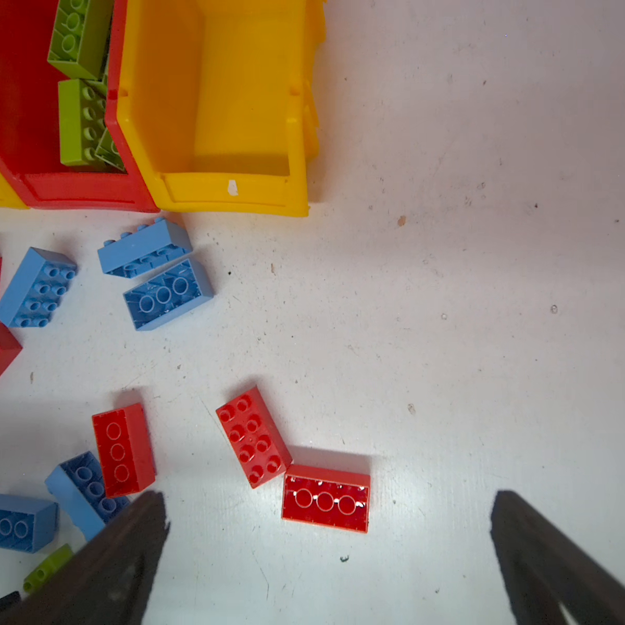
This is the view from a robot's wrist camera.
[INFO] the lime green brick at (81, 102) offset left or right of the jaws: left: 0.196 m
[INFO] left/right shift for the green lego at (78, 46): left: 0.190 m
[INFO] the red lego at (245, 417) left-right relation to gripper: left
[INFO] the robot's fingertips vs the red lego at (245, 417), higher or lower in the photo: lower
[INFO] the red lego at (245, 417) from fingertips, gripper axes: left: 0.059 m, down: 0.104 m, forward: 0.147 m
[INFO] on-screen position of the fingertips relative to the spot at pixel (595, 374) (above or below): below
